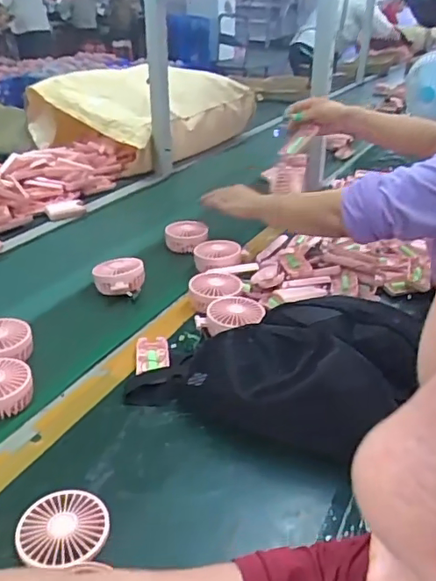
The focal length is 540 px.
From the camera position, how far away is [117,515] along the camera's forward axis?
22.23 inches

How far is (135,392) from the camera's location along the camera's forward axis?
0.708 meters

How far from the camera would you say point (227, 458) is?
2.057 feet

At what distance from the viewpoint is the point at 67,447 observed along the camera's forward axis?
24.66 inches

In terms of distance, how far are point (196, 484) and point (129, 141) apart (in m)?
1.027

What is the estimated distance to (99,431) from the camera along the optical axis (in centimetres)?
65.1

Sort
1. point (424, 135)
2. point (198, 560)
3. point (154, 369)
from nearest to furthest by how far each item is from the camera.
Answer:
point (198, 560) < point (154, 369) < point (424, 135)

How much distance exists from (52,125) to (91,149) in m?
0.201

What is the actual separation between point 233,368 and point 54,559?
0.273 metres

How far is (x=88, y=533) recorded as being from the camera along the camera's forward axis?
0.528 m

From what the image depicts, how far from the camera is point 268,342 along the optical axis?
65.5 centimetres

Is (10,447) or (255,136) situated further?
(255,136)

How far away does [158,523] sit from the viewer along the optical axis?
0.566 m

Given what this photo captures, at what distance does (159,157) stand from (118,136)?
0.395ft

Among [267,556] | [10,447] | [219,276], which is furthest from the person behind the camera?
[219,276]

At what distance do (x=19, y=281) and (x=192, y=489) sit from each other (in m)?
0.601

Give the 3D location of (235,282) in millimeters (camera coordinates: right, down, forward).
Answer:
(29, -13, 891)

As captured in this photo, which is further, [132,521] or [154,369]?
[154,369]

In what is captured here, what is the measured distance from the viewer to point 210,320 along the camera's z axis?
0.810 meters

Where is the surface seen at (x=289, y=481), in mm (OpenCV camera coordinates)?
(79, 212, 595)

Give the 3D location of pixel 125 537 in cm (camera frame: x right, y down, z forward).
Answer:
(-9.4, 25.3, 55.0)

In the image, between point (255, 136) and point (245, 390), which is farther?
point (255, 136)

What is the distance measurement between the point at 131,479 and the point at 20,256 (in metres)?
0.608
